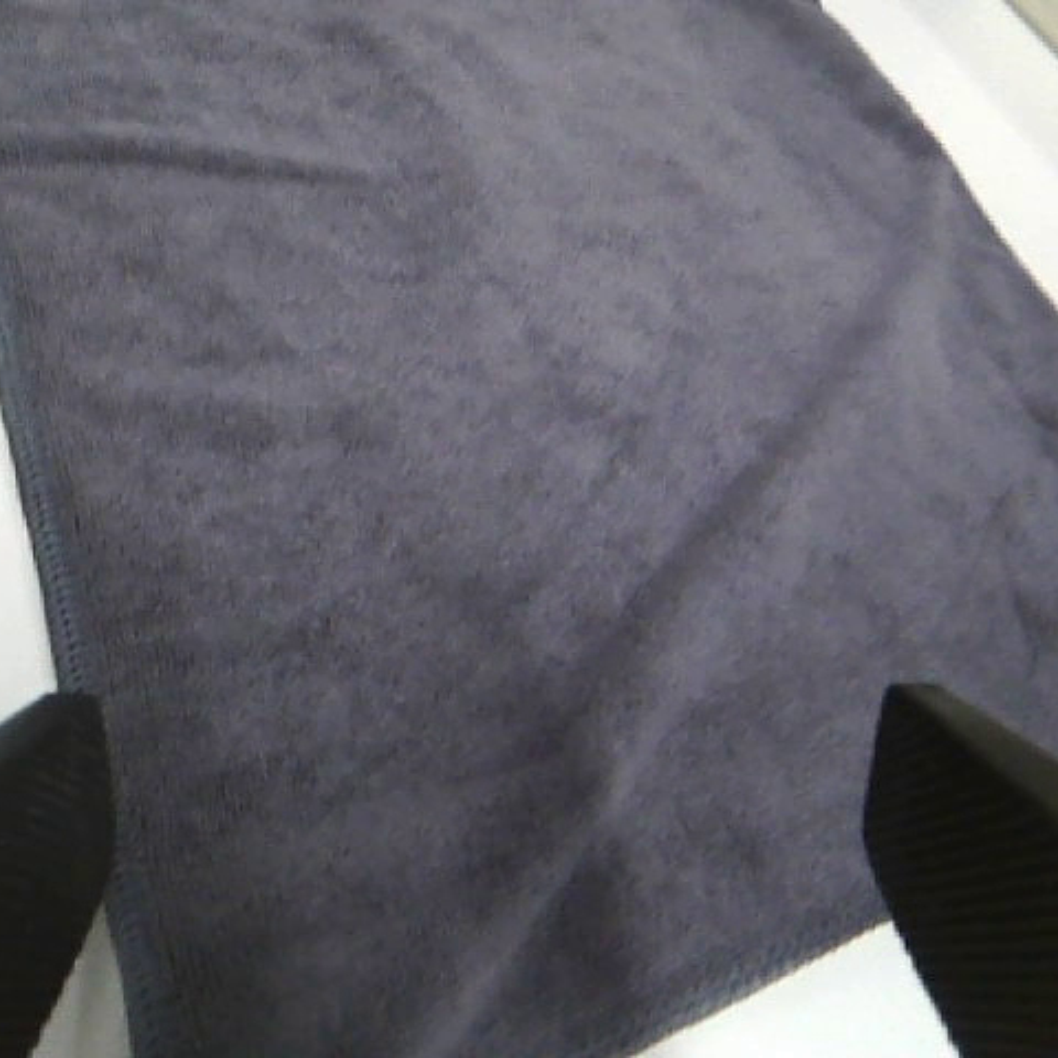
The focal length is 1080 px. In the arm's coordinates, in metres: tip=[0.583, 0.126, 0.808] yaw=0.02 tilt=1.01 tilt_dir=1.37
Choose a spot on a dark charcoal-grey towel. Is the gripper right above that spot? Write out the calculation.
Dark charcoal-grey towel: pixel (534, 397)
Spot straight below the gripper: (319, 925)
Offset right in the picture ~ 0.042 m
Offset up in the picture ~ 0.125 m
Picture right, in the arm's axes = (cos(yaw), sin(yaw)) = (cos(0.02), sin(0.02)) = (1.000, 0.020)
Picture up, in the arm's axes = (-sin(yaw), cos(yaw)) = (-0.020, 1.000)
Move = offset right * picture right + offset up * picture up = 0.042 * (1.000, 0.020) + 0.125 * (-0.020, 1.000) = (0.040, 0.126) m
New position = tip + move = (0.583, 0.126) + (0.040, 0.126) = (0.623, 0.252) m
Length of the move = sqrt(0.040**2 + 0.126**2) = 0.132 m
Lined up (within 0.02 m)? 0.132 >= 0.02, so no
